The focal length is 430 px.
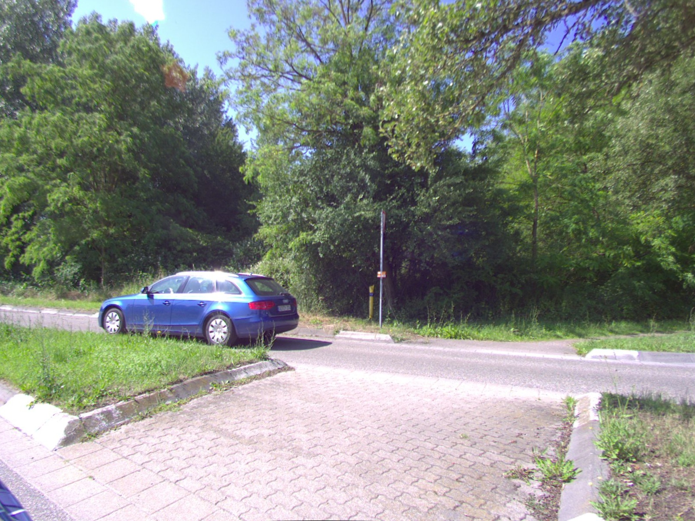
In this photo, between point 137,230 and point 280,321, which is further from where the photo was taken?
point 137,230

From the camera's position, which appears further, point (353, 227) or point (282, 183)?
point (282, 183)

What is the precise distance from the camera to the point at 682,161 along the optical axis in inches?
394

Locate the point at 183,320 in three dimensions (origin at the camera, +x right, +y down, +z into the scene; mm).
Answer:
(-3149, 1126, 8181)

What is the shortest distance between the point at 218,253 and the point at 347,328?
13921 millimetres

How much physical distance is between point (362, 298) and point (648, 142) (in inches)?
358

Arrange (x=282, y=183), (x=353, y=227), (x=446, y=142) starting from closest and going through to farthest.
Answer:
(x=446, y=142), (x=353, y=227), (x=282, y=183)

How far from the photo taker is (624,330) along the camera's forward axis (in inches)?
470

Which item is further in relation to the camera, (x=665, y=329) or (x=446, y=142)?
(x=665, y=329)

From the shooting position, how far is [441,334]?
10.5 m

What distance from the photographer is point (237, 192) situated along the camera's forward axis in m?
28.6

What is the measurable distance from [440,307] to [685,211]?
6.44 meters

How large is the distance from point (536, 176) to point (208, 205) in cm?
2100

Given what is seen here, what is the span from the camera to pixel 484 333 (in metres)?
10.6

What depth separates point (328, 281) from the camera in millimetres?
15331

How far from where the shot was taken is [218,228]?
86.1ft

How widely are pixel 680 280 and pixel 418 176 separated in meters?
9.13

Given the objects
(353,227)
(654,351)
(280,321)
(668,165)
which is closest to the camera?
(280,321)

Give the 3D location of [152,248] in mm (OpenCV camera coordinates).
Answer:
(-9397, -560, 20437)

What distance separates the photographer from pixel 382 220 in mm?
11005

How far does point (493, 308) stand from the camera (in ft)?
47.6

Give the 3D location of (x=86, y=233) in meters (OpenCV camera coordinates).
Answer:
(-12.06, -1.23, 19.43)

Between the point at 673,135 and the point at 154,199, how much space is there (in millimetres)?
23072
